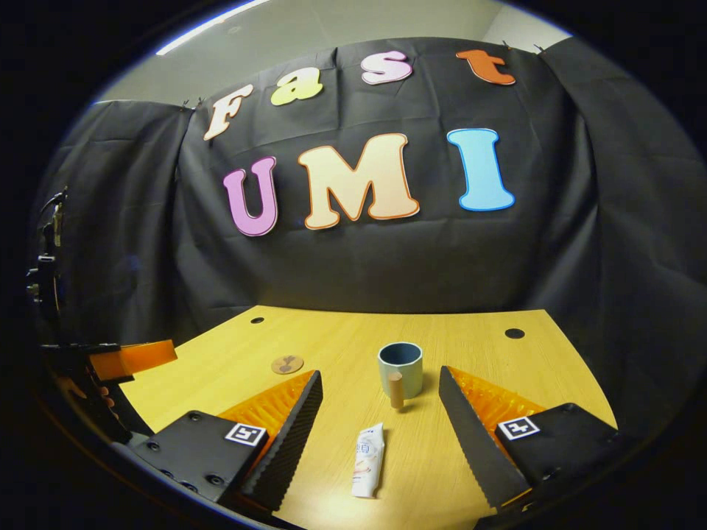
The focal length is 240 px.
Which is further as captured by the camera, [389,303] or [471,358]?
[389,303]

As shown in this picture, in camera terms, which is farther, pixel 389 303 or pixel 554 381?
pixel 389 303

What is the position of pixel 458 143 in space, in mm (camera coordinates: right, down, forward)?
(302, -418, 567)

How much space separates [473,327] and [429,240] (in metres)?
0.32

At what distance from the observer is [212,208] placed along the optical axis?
83.3 cm

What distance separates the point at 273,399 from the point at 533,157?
2.802ft

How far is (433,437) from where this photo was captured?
23.9 cm

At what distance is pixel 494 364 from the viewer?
37.2 cm

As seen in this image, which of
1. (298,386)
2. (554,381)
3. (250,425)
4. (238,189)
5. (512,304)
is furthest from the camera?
(238,189)

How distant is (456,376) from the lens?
0.381 ft

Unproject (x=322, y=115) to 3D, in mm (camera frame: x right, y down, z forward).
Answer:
(-119, -575, 647)

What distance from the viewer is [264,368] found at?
481 mm

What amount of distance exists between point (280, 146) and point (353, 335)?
2.430 ft

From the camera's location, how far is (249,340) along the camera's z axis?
2.041 feet

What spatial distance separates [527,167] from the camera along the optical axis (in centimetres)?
51.7

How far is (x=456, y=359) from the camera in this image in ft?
1.39

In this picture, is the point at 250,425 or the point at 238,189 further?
the point at 238,189

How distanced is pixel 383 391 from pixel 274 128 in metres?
0.95

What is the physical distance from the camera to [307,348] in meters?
0.56

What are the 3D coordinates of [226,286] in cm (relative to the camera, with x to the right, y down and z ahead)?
(-56.1, 10.2, 92.3)

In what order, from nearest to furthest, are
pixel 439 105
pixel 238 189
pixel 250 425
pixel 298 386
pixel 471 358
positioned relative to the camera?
1. pixel 250 425
2. pixel 298 386
3. pixel 471 358
4. pixel 439 105
5. pixel 238 189

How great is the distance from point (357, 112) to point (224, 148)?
0.55m

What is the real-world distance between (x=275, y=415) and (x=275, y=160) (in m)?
0.82
